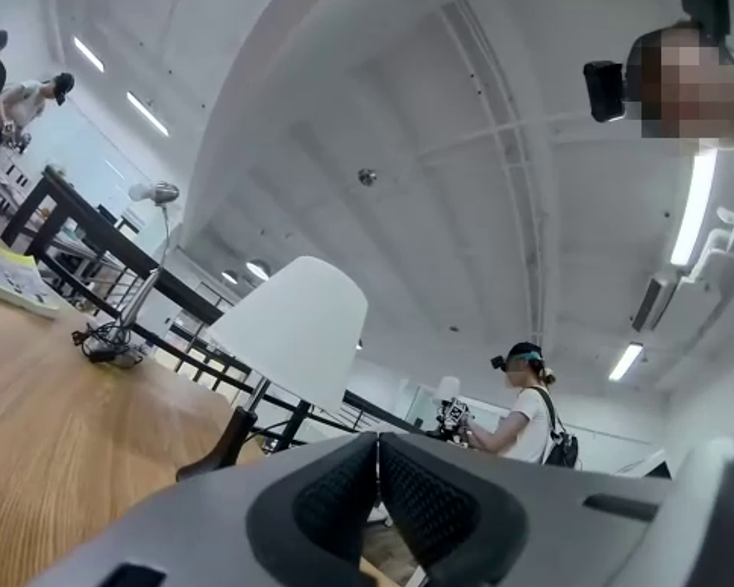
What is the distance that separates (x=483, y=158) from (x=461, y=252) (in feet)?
4.863

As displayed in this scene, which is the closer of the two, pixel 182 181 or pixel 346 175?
pixel 346 175

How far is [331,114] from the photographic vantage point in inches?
97.77

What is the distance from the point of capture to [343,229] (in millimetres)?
4286

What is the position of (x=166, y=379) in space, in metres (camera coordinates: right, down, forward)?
(-0.573, 0.227, 0.500)

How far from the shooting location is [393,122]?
2258mm

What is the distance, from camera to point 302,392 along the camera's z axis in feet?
0.757

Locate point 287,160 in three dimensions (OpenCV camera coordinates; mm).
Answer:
(-1266, -2175, 3417)

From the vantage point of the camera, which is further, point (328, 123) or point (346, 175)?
point (346, 175)

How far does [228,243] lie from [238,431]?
6.960m

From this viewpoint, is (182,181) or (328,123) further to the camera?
(182,181)

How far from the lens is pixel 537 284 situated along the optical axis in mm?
2809

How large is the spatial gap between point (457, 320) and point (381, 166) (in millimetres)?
3561

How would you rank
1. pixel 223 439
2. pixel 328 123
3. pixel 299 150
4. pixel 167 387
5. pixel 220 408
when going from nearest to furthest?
pixel 223 439, pixel 167 387, pixel 220 408, pixel 328 123, pixel 299 150

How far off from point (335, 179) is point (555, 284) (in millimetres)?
3492

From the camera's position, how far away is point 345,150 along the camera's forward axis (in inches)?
113.03

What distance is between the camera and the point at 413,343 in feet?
19.492

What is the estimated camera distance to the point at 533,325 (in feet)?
11.435

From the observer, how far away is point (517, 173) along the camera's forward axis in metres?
1.925

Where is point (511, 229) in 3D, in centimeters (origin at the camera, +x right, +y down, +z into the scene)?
(177.0, -82.6, 255.4)

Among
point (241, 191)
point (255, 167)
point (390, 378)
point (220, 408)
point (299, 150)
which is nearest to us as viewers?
point (220, 408)

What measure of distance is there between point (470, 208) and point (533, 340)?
9.805 feet

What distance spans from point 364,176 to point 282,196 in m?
2.634
